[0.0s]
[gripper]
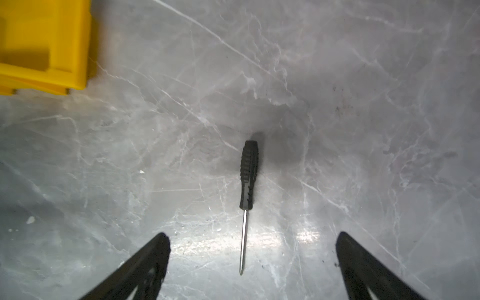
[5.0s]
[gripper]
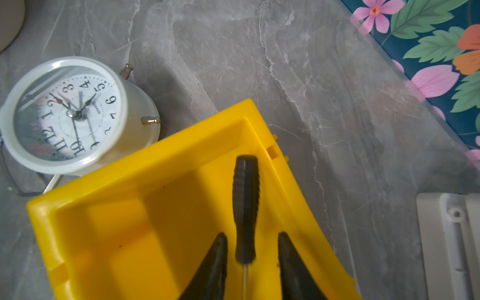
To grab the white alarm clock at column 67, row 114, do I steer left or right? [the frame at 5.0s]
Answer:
Left.
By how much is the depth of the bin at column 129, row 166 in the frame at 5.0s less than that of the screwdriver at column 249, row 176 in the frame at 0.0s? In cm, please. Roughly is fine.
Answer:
10 centimeters.
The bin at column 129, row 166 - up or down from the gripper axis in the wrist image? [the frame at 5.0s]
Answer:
Up.
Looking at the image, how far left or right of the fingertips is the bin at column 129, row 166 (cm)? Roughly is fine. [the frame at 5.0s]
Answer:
Left by 6 centimeters.
